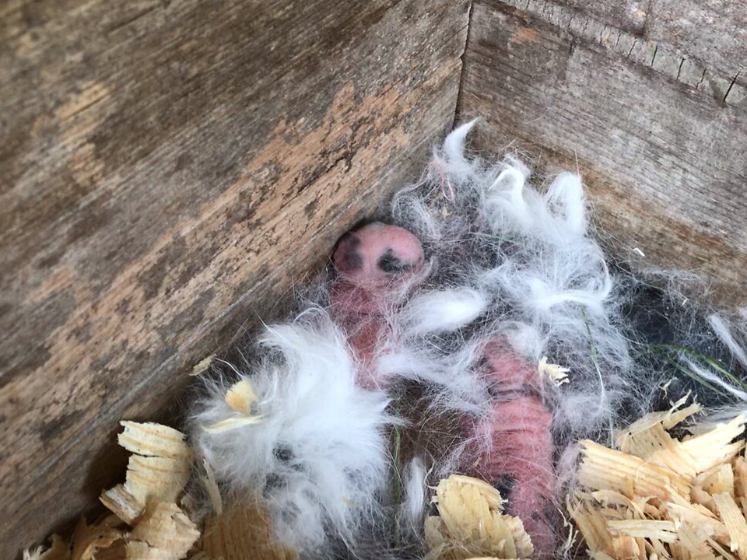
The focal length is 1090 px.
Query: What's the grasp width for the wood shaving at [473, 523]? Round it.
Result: 3 cm.
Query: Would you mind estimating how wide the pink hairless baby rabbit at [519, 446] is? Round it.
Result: 3 cm.
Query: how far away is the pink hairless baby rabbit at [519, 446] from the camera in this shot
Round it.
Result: 38 cm.
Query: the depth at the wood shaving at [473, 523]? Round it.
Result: 36 cm.
